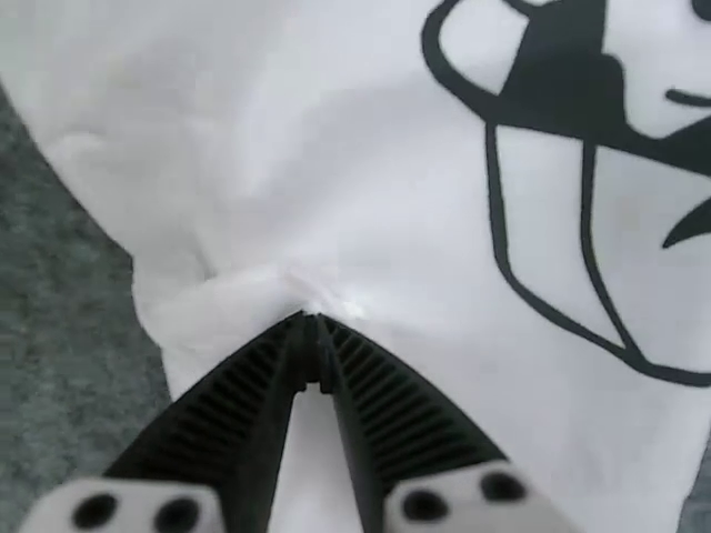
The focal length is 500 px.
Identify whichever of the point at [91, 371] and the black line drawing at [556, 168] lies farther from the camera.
the point at [91, 371]

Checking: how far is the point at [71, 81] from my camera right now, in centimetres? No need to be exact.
10 centimetres

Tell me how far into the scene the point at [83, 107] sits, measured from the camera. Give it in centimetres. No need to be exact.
11 centimetres

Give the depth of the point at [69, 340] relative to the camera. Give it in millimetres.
135 millimetres

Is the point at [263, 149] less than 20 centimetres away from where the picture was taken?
yes

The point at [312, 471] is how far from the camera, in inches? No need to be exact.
6 inches

